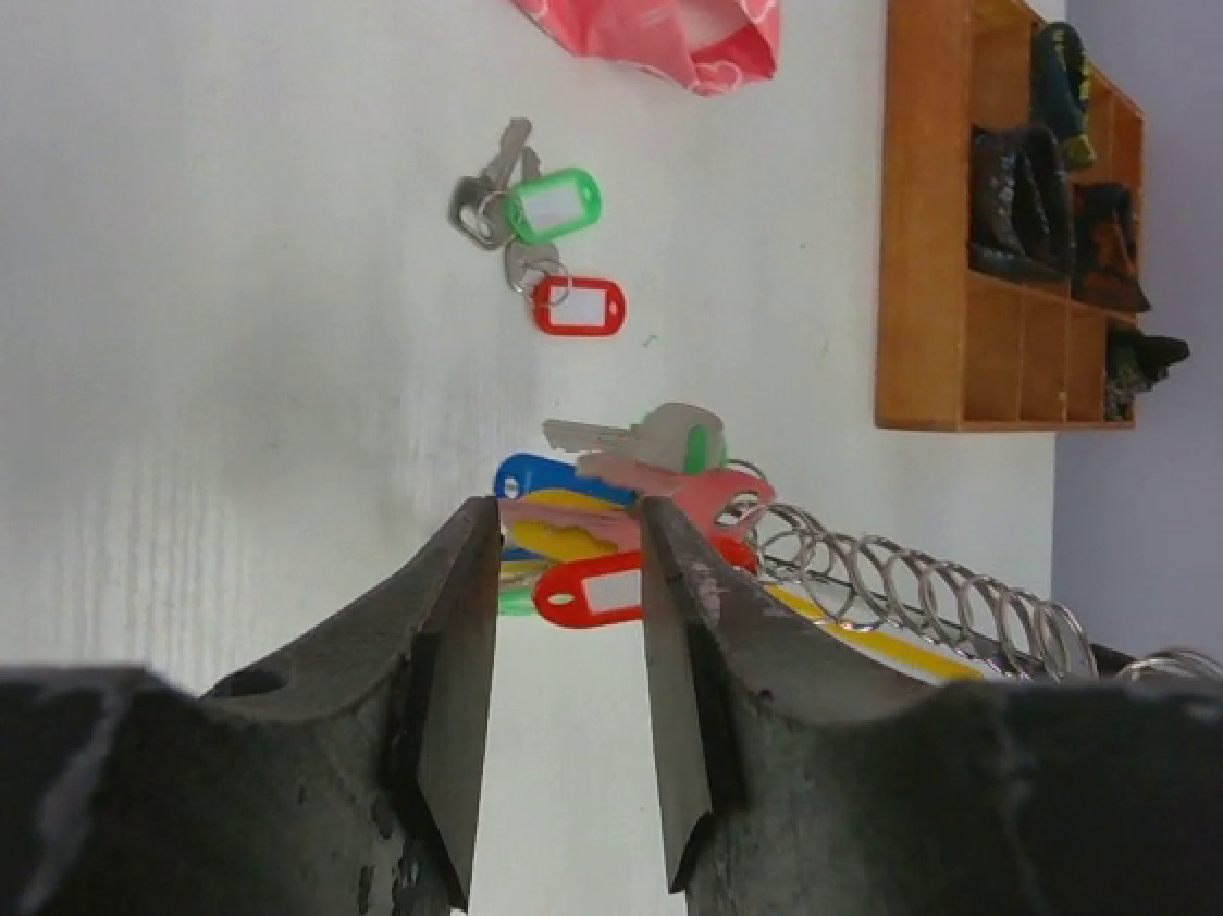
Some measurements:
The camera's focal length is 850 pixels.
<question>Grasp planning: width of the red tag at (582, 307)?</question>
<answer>22 millimetres</answer>
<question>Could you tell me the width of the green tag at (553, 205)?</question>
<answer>22 millimetres</answer>
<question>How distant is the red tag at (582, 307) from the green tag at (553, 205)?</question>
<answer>40 millimetres</answer>
